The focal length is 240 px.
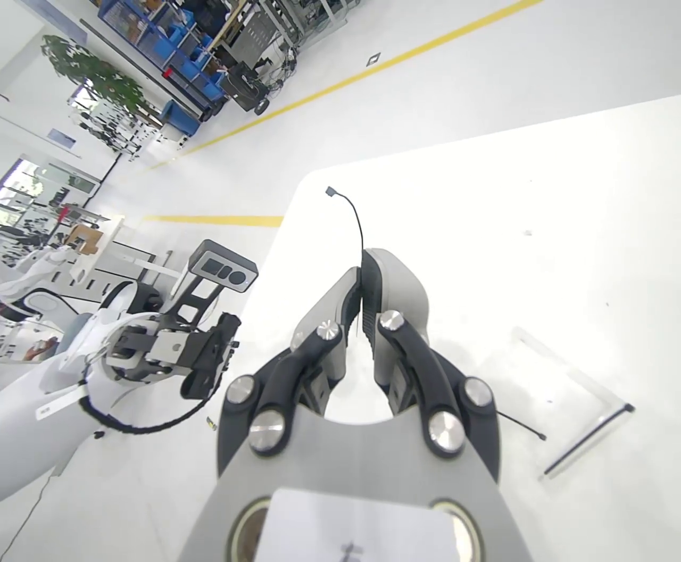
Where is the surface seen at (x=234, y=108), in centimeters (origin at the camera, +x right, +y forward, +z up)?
(-207.0, 388.4, 252.6)

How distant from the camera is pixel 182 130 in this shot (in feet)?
14.52

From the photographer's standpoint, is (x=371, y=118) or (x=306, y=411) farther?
(x=371, y=118)

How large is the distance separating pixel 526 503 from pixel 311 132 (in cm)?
258.2

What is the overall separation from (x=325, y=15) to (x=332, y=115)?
2094 millimetres

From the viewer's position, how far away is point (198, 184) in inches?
131.87

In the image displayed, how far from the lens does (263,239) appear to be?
6.349ft

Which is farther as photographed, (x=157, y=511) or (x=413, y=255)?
(x=157, y=511)

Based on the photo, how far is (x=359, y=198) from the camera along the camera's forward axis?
1.623 feet

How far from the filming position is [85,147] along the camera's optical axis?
4.64 meters

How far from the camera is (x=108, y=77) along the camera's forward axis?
377.8 centimetres

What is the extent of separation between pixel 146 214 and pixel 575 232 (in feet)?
17.92

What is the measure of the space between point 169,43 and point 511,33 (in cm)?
466.0

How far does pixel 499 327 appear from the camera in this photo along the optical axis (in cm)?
27.4

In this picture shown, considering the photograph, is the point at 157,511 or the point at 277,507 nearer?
the point at 277,507

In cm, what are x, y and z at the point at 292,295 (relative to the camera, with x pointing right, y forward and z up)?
(-13.7, 47.6, -6.6)

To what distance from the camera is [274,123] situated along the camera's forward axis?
282.1 cm

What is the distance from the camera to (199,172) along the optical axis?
3.56 m

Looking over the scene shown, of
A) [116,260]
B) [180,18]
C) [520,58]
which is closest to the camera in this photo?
[520,58]

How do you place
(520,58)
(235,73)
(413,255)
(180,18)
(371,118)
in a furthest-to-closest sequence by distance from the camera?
(180,18) → (235,73) → (371,118) → (520,58) → (413,255)

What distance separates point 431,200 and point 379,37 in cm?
277.7

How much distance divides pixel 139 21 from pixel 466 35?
180.49 inches

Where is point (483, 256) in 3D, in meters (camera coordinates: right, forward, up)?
(0.164, 0.316, 0.009)
